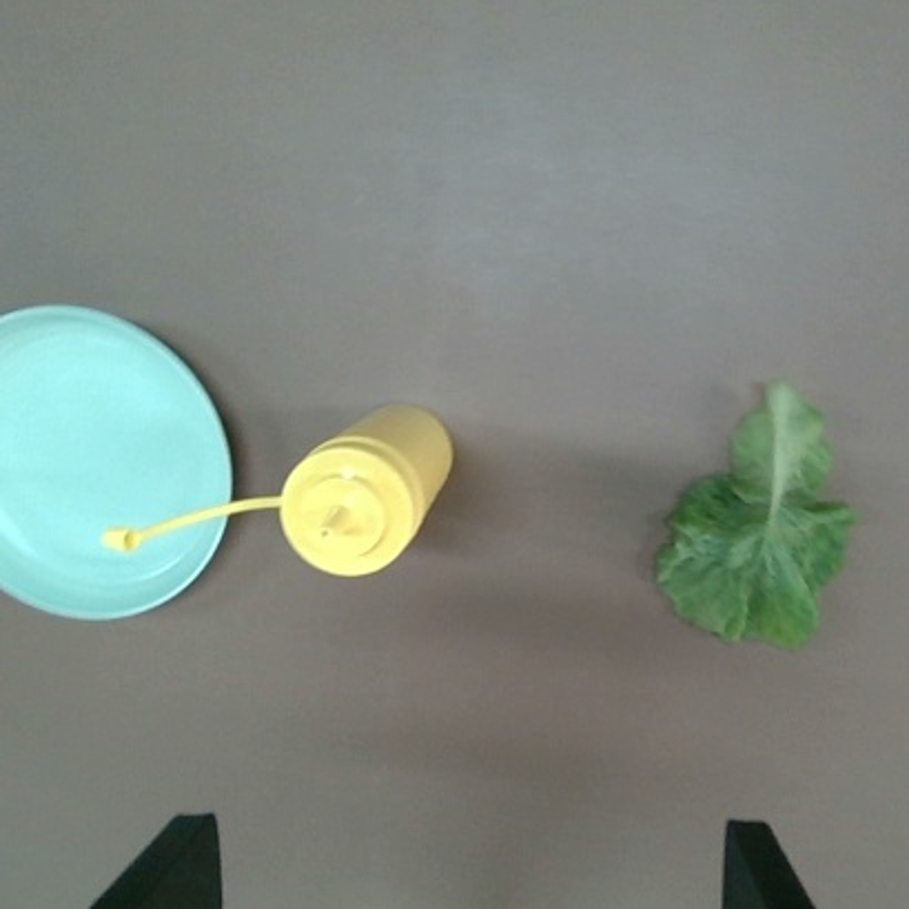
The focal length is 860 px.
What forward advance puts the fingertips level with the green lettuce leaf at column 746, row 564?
38.3 centimeters

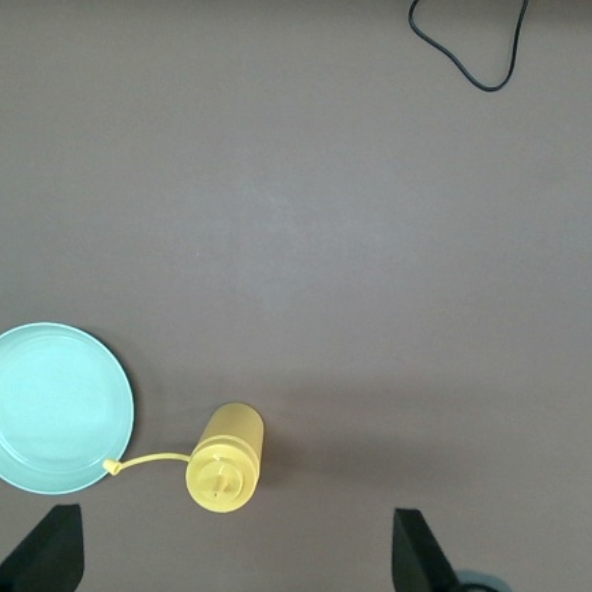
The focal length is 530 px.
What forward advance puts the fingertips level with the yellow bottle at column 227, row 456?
28.1 centimeters

